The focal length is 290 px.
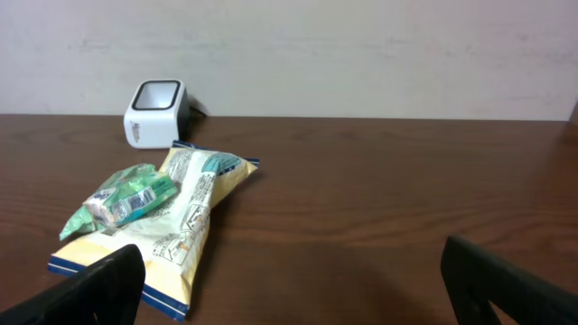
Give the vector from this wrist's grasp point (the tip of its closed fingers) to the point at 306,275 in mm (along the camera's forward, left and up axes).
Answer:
(186, -20, -75)

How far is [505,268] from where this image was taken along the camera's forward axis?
0.069 meters

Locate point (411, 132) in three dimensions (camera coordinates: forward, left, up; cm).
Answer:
(53.7, -23.0, 5.3)

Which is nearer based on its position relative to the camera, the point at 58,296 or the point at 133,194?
the point at 58,296

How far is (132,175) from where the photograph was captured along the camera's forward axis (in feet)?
1.123

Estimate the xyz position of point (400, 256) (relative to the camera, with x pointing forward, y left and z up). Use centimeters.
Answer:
(29.7, -11.6, -9.7)

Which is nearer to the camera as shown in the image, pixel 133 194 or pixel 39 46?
pixel 133 194

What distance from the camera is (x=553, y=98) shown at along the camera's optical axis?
55.7cm

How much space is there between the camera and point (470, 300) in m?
0.082

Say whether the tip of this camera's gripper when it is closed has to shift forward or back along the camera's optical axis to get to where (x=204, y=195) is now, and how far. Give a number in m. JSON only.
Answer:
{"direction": "forward", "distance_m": 0.206}

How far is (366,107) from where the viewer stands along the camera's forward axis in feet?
1.930

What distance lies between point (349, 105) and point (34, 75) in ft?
2.116

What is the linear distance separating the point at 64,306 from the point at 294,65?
1.767 ft

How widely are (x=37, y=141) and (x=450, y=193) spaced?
68.8 centimetres

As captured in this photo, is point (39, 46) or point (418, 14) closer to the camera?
point (418, 14)

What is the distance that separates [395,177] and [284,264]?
21.6 centimetres

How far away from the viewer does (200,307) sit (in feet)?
0.835

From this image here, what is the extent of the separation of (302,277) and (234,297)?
0.065 meters

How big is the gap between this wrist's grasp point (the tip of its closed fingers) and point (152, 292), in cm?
20.4

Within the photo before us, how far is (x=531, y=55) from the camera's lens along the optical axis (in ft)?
1.708

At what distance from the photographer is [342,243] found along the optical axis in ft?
1.029

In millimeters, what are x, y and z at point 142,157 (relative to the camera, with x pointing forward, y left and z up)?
(474, 234, 6)

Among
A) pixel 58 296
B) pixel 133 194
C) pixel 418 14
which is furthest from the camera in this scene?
pixel 418 14

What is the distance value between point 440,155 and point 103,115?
667 millimetres

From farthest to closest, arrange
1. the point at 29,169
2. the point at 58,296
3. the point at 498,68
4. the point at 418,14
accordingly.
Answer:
the point at 498,68, the point at 418,14, the point at 29,169, the point at 58,296

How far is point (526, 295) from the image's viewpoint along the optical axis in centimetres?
6.2

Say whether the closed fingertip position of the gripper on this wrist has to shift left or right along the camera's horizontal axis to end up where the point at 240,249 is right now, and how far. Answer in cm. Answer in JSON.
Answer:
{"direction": "left", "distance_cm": 4.8}
